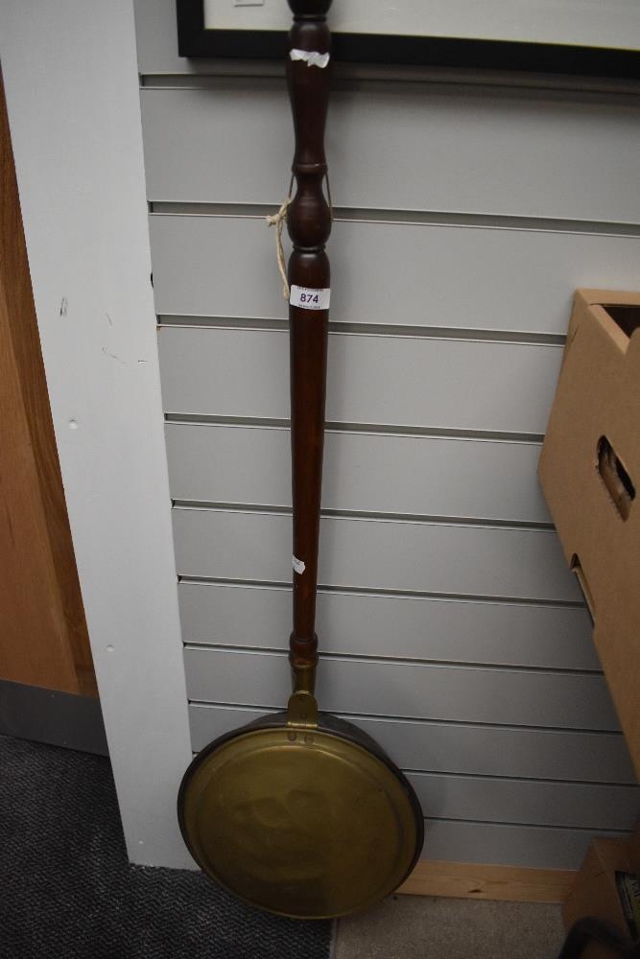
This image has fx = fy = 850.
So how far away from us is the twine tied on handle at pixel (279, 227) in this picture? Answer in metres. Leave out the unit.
0.819
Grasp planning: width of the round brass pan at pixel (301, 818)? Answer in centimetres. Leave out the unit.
30.2
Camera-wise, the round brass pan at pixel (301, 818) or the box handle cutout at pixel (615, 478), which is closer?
box handle cutout
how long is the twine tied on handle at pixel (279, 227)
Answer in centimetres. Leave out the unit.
12.2
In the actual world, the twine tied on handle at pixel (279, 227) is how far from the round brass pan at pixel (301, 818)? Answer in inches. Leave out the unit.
27.3
